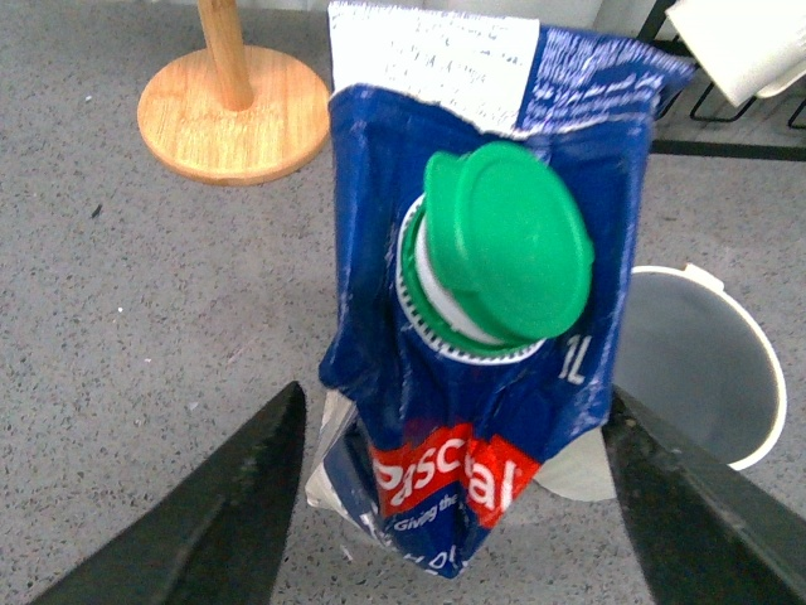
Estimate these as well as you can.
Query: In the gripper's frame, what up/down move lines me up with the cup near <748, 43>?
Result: Up by 56 millimeters
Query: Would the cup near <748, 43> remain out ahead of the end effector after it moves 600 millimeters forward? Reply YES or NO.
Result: NO
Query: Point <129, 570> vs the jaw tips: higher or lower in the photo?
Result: Lower
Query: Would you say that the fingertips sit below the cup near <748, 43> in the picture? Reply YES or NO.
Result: YES
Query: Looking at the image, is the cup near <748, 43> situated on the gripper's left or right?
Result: Right
